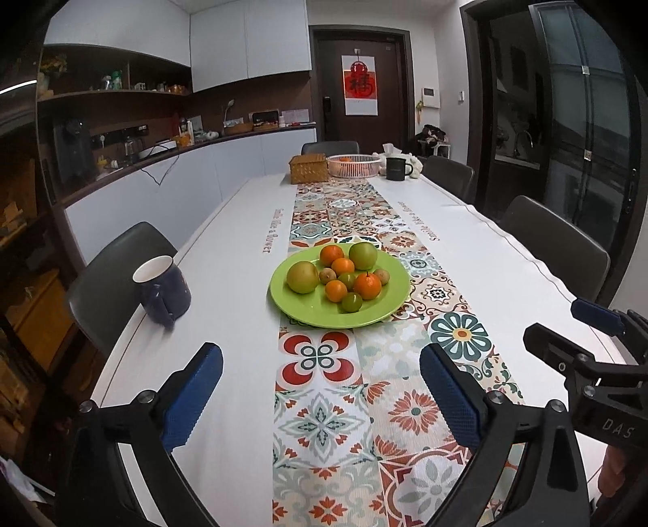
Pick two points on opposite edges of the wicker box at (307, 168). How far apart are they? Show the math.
Physical size ≈ 15.0 cm
Edge pixels: (290, 170), (327, 166)
Apparent size = sqrt((327 - 290)^2 + (170 - 166)^2) = 37 px
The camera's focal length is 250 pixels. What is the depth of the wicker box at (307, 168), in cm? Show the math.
Distance from the camera = focal length * physical size / apparent size = 250 * 15.0 / 37 = 101.4 cm
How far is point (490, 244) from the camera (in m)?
0.496
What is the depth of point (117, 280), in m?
0.396
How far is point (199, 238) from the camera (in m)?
0.619
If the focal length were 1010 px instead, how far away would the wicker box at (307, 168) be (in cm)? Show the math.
Distance from the camera = focal length * physical size / apparent size = 1010 * 15.0 / 37 = 409.5 cm
